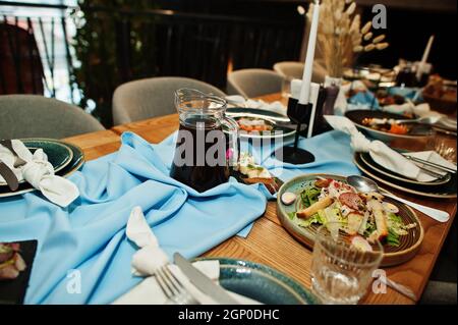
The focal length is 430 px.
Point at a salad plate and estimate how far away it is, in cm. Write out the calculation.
Location: (351, 214)
Endpoints: (278, 194), (422, 237)
Size in the image = √((422 − 278)² + (237 − 194)²) = 150 px
True size ≈ 27.6 cm
Distance from the camera = focal length × true size ÷ size in the image = 430 × 27.6 ÷ 150 = 79.1 cm
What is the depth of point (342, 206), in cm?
78.5
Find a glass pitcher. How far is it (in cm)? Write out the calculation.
Location: (204, 141)
Endpoints: (201, 92), (206, 190)
Size in the image = √((206 − 201)² + (190 − 92)²) = 98 px
True size ≈ 19.0 cm
Distance from the camera = focal length × true size ÷ size in the image = 430 × 19.0 ÷ 98 = 83.4 cm
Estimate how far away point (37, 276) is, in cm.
62.6
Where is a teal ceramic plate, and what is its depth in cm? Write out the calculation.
Location: (310, 230)
Endpoints: (277, 200), (420, 242)
Size in the image = √((420 − 277)² + (242 − 200)²) = 149 px
True size ≈ 26.1 cm
Distance from the camera = focal length × true size ÷ size in the image = 430 × 26.1 ÷ 149 = 75.3 cm
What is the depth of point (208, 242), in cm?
71.2
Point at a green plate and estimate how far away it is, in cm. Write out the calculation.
Location: (262, 283)
Endpoints: (197, 259), (319, 303)
Size in the image = √((319 − 197)² + (303 − 259)²) = 130 px
True size ≈ 18.5 cm
Distance from the camera = focal length × true size ÷ size in the image = 430 × 18.5 ÷ 130 = 61.2 cm
